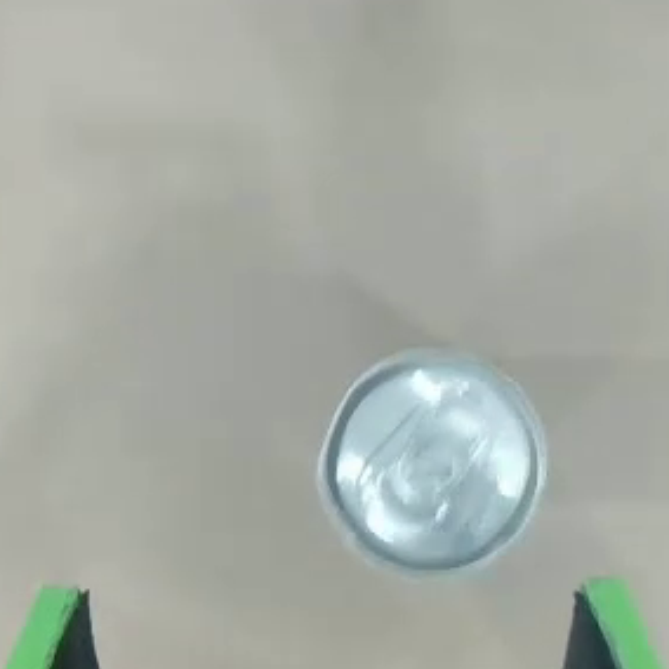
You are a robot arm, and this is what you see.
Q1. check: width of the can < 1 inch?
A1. no

